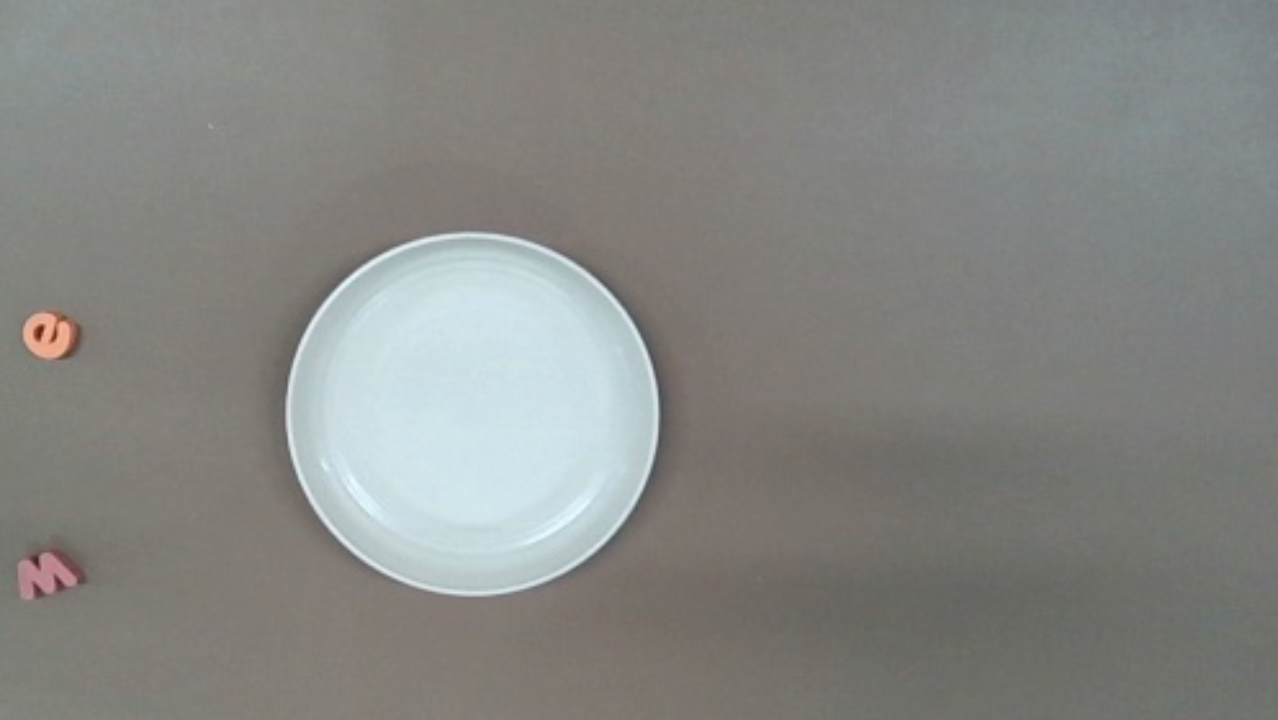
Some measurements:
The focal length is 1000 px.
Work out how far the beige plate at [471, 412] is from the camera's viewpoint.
approx. 21.7 inches
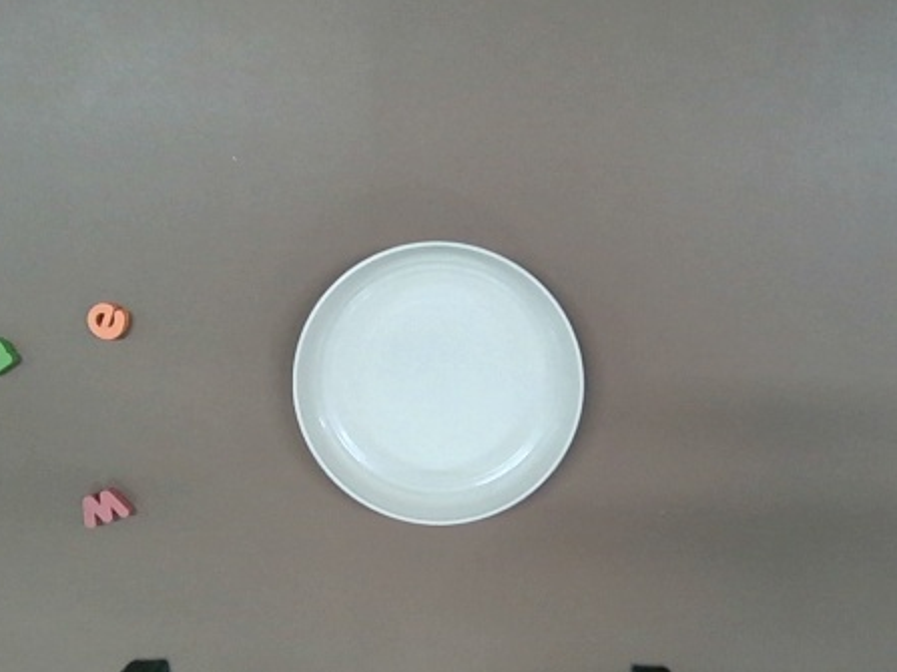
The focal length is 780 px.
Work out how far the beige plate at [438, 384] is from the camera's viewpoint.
approx. 21.7 inches
